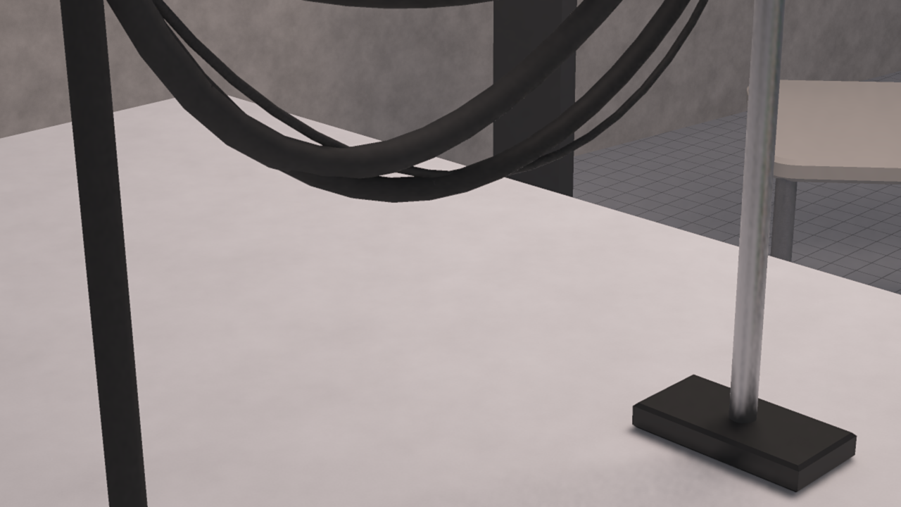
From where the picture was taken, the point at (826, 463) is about seven hundred eighty-five millimetres away.
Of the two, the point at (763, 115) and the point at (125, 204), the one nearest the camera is the point at (763, 115).
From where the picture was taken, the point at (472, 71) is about three thousand three hundred twenty-five millimetres away.
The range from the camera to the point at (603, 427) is eight hundred forty millimetres.
